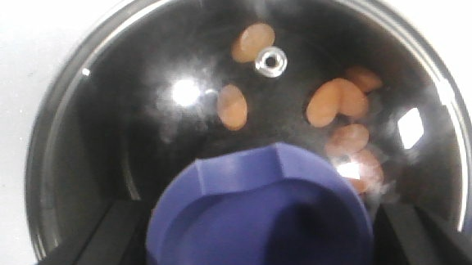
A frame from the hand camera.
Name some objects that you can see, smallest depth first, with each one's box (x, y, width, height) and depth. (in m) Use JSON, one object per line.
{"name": "orange bean", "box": [231, 23, 44, 40], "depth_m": 0.221}
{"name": "orange bean", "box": [345, 65, 38, 28], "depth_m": 0.226}
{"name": "orange bean", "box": [306, 80, 35, 48], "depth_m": 0.232}
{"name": "orange bean", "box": [217, 84, 30, 47], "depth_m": 0.232}
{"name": "orange bean", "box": [333, 79, 36, 40], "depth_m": 0.233}
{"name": "orange bean", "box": [324, 124, 46, 33], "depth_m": 0.238}
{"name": "orange bean", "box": [351, 149, 33, 40], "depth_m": 0.243}

